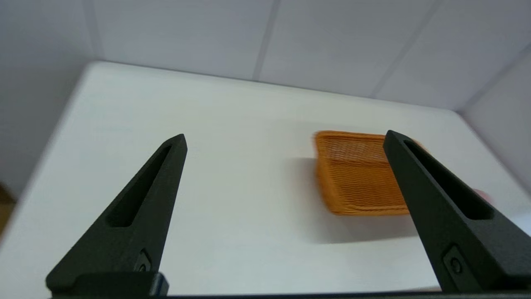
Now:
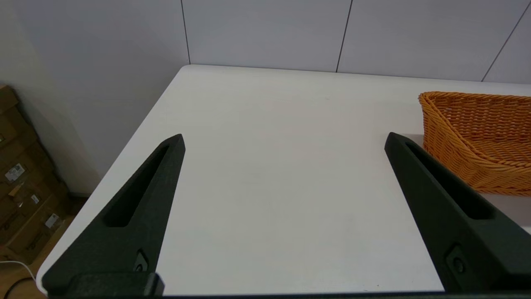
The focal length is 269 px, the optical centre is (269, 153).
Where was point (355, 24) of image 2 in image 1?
[274, 43]
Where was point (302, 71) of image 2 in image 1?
[223, 78]
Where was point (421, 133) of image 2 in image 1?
[316, 158]
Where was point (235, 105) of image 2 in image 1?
[151, 123]
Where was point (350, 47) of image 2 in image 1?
[268, 62]
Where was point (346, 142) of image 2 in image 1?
[253, 168]
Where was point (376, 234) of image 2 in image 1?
[263, 260]
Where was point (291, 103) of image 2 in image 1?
[208, 121]
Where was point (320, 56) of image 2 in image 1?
[240, 67]
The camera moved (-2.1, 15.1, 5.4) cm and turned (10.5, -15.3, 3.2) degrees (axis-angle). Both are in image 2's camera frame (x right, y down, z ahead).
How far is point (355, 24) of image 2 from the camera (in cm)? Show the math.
Match in image 1: (274, 43)
Lens distortion: small
Corrected for the turn = (274, 43) rotated by (-10.5, 15.3, -3.2) degrees = (341, 92)
Shift in y = 92 - 24 = 68 px
Pixels from centre = 92 - 153 = -61 px
Depth = (focal length * move down - pixels from centre * move ahead) / shift = (269 * 15.1 - (-61) * 5.4) / 68 = (4061.9 - (-329.4)) / 68 = 4391.3 / 68 = 64.6 cm
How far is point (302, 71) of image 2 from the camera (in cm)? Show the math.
Match in image 1: (223, 78)
Lens distortion: small
Corrected for the turn = (223, 78) rotated by (-10.5, 15.3, -3.2) degrees = (293, 130)
Shift in y = 130 - 71 = 59 px
Pixels from centre = 130 - 153 = -23 px
Depth = (focal length * move down - pixels from centre * move ahead) / shift = (269 * 15.1 - (-23) * 5.4) / 59 = (4061.9 - (-124.2)) / 59 = 4186.1 / 59 = 71.0 cm
